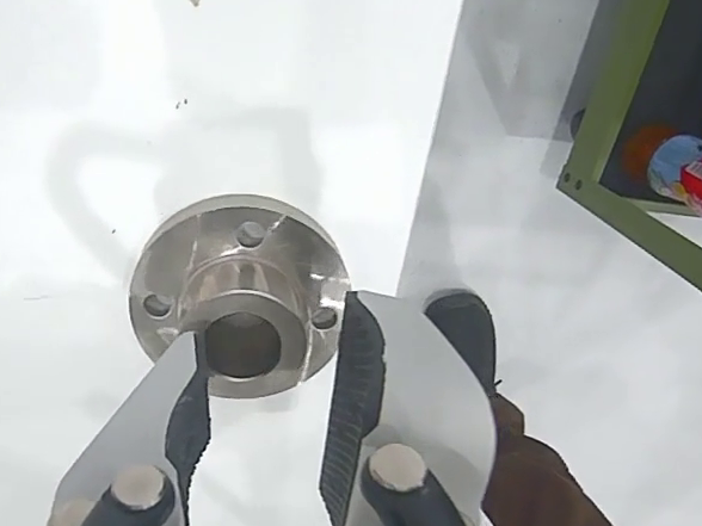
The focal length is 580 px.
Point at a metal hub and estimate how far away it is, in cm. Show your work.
Pixel: (246, 273)
Endpoints: (217, 395), (257, 197)
Apparent size = sqrt((257 - 217)^2 + (395 - 197)^2) = 202 px
Physical size: about 4.7 cm
Distance from the camera = focal length * physical size / apparent size = 580 * 4.7 / 202 = 13.5 cm
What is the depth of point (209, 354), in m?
0.13
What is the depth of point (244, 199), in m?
0.13
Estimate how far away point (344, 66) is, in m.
0.12
